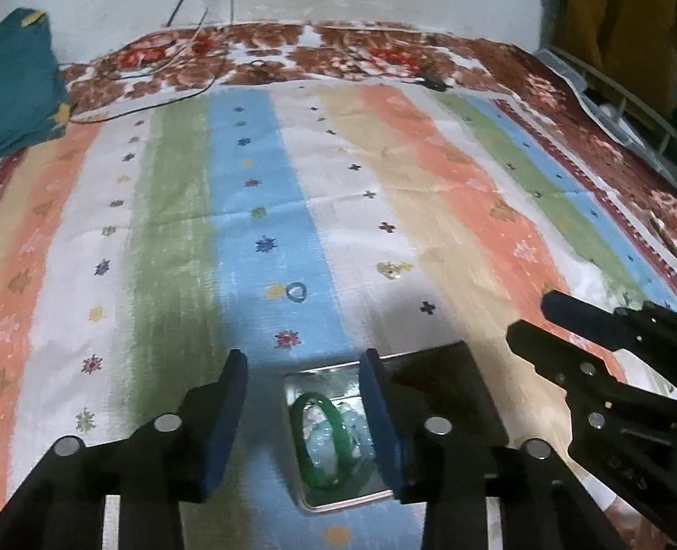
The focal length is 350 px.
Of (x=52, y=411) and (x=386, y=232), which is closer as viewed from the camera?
(x=52, y=411)

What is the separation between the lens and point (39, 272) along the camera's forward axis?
295 mm

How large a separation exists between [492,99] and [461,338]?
78.1cm

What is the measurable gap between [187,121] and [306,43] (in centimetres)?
46.4

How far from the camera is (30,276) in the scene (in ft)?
0.949

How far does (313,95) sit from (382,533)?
70.9cm

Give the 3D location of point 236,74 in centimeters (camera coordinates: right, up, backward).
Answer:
(-22.5, 46.6, -67.9)

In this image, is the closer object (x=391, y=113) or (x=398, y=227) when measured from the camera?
(x=398, y=227)

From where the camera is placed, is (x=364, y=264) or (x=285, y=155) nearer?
(x=364, y=264)

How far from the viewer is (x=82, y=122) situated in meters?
0.520

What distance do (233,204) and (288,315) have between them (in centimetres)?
17.2

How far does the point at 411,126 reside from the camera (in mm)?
590

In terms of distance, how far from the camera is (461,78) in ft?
2.687

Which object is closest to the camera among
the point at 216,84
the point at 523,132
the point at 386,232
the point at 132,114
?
the point at 386,232

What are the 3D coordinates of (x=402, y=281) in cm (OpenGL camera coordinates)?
(6.7, -0.6, -35.8)

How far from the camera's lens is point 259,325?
306mm

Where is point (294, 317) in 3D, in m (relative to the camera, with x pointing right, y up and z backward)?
(-0.040, -0.040, -0.317)

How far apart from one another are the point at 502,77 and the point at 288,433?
1129 millimetres

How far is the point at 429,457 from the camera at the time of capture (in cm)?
7.0

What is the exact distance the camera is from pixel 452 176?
1.621ft

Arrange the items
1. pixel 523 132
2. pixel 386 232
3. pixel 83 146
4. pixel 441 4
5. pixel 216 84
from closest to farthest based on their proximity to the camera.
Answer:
1. pixel 386 232
2. pixel 83 146
3. pixel 216 84
4. pixel 523 132
5. pixel 441 4

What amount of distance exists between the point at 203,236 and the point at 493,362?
1.094 ft

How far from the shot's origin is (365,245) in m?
0.382
